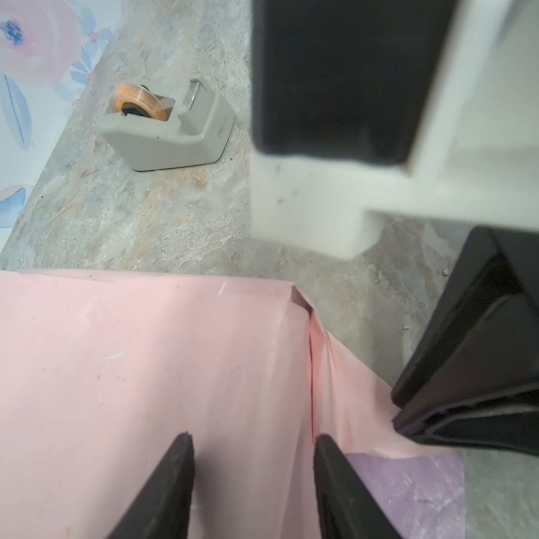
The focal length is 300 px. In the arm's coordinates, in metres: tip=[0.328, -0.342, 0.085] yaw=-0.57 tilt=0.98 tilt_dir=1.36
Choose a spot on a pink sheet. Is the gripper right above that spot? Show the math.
Pink sheet: at (94, 364)
Where the gripper would land: (254, 450)
Error right in the picture ≈ -0.074 m
Error up in the picture ≈ 0.030 m
Picture right, in the arm's axes = (cos(yaw), sin(yaw)) = (cos(-0.57), sin(-0.57)) = (0.842, -0.540)
Picture up, in the arm's axes = (-sin(yaw), cos(yaw)) = (0.540, 0.842)
Move = error right × picture right + error up × picture up = -0.074 × (0.842, -0.540) + 0.030 × (0.540, 0.842) = (-0.046, 0.065) m
Target = tip + move = (0.328, -0.342) + (-0.046, 0.065) = (0.282, -0.277) m
Length of the move = √((-0.046)² + 0.065²) = 0.080 m
Lined up (within 0.02 m)? 0.080 ≥ 0.02, so no
